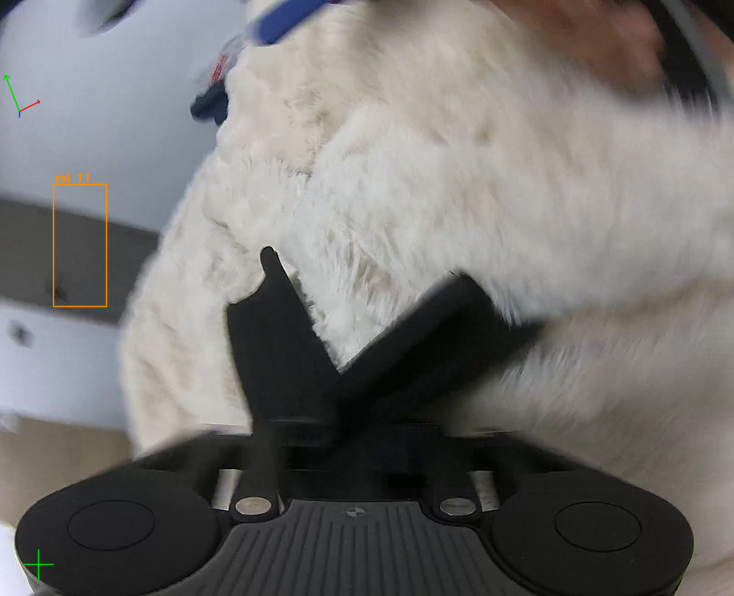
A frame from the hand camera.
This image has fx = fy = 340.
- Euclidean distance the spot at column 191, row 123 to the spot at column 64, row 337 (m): 1.38
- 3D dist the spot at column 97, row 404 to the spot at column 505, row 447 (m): 1.78
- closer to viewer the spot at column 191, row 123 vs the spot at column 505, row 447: spot at column 505, row 447
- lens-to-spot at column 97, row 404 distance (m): 1.28
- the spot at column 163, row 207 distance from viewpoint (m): 1.98
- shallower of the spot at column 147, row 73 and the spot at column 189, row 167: spot at column 147, row 73
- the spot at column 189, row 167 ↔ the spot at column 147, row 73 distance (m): 0.71
